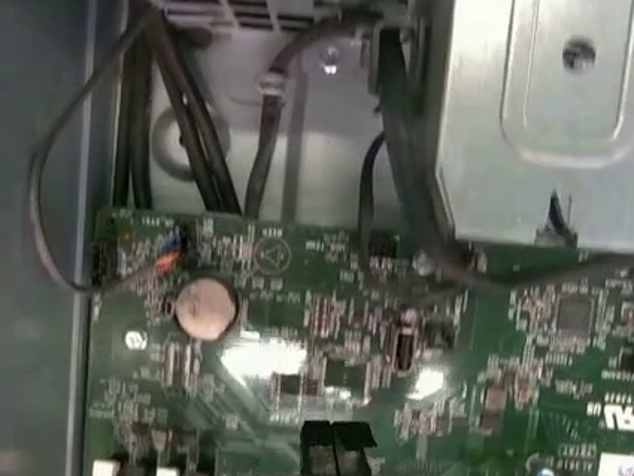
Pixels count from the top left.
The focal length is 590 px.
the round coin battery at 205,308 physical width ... 0.02 meters
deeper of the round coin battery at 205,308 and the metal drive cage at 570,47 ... the round coin battery
